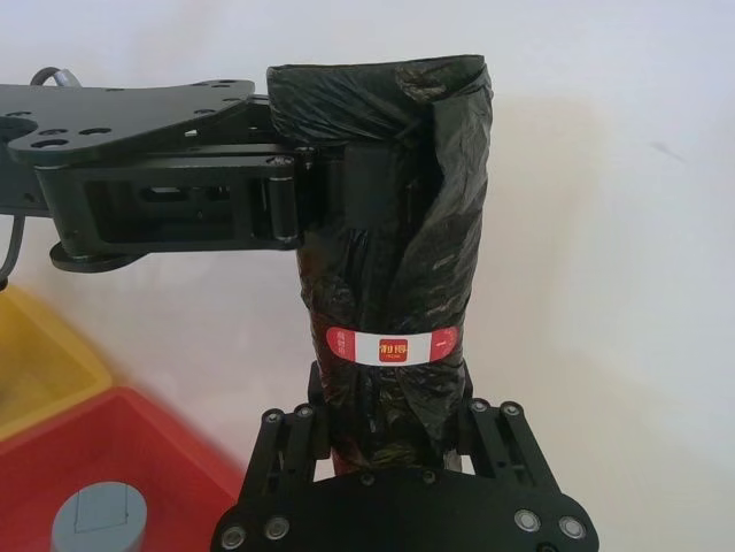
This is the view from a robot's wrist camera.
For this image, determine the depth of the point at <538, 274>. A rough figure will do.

211 mm

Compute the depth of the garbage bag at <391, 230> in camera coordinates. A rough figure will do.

102 mm

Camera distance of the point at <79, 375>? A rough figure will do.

360 mm

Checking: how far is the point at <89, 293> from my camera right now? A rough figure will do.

377 mm

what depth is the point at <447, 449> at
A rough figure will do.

145 mm

